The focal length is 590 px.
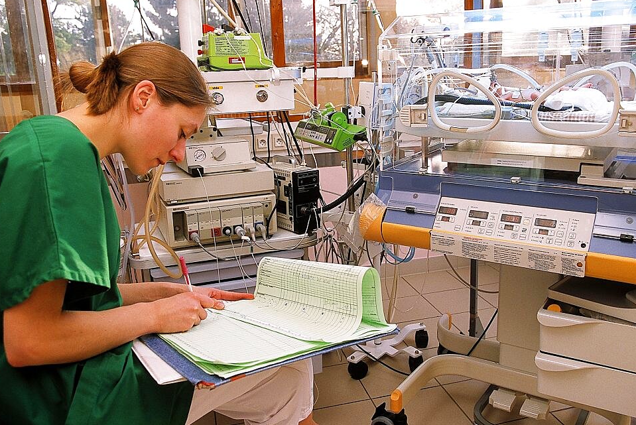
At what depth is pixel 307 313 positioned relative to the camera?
136 cm

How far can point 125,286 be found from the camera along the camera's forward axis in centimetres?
146

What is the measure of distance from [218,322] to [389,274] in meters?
2.30

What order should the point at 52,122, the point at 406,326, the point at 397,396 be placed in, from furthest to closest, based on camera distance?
1. the point at 406,326
2. the point at 397,396
3. the point at 52,122

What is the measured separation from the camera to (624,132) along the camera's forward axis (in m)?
1.47

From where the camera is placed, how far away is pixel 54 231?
0.99 metres

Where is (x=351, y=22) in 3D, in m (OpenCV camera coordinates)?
(0.13, -0.77, 2.41)

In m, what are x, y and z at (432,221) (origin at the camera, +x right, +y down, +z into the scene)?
(0.34, 0.03, 1.77)

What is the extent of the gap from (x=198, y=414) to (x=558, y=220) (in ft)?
3.38

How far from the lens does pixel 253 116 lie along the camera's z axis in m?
3.15

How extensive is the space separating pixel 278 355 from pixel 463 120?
1.00 metres

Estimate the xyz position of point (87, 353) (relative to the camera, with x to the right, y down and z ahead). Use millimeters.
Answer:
(-425, 259, 1099)

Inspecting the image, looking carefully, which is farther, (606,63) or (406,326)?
(406,326)

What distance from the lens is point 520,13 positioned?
1892 mm

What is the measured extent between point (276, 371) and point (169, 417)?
30cm

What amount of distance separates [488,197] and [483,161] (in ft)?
0.53

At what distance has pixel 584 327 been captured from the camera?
5.32 ft

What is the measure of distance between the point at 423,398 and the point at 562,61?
132cm

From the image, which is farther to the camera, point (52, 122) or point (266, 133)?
point (266, 133)

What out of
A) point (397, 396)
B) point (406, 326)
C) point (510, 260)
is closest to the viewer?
point (510, 260)

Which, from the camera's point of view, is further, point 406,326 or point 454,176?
point 406,326

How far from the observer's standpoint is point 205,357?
1.09m

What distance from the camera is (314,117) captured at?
2256mm
